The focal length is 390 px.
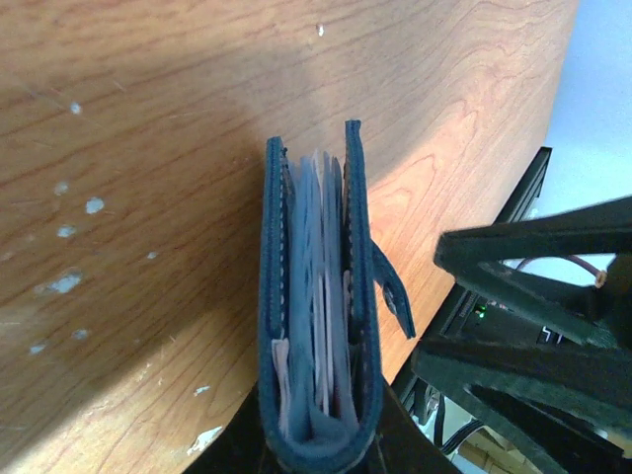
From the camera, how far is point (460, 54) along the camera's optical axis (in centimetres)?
18.6

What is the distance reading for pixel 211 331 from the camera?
10.6 centimetres

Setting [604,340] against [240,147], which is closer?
[240,147]

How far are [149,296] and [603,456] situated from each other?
0.124 meters

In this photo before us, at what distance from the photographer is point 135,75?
7.0 cm

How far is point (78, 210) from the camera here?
0.226 ft

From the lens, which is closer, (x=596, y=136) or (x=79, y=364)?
(x=79, y=364)

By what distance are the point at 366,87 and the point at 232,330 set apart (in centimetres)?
9.0

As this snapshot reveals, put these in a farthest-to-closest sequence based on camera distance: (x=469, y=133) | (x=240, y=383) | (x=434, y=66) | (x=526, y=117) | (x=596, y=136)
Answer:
(x=596, y=136), (x=526, y=117), (x=469, y=133), (x=434, y=66), (x=240, y=383)

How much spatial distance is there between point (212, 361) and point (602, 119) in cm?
56.9

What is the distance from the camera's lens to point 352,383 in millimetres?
71

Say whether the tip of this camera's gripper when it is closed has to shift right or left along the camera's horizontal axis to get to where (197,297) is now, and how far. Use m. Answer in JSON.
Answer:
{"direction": "left", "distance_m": 0.031}

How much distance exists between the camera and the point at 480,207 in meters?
0.313

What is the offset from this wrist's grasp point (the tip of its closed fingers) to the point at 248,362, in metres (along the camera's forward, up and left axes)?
(0.028, -0.005, 0.022)

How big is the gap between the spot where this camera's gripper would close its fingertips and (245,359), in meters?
0.035

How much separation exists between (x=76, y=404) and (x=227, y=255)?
46 millimetres

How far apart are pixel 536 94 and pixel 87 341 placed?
0.409m

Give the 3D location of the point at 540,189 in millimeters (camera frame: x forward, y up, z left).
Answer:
(574, 74, -341)

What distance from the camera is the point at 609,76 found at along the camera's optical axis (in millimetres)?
450

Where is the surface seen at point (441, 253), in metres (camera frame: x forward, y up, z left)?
(0.136, -0.005, -0.045)

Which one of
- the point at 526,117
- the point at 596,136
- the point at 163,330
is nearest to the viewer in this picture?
the point at 163,330

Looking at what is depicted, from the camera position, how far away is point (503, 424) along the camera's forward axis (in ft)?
0.341

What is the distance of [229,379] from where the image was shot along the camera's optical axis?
0.388 feet

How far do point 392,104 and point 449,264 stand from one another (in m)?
0.064

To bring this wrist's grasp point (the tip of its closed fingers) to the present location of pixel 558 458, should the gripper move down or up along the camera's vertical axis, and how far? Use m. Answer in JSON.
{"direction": "down", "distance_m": 0.023}

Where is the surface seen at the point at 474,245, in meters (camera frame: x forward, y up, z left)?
(0.128, -0.002, -0.054)

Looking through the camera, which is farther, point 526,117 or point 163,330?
point 526,117
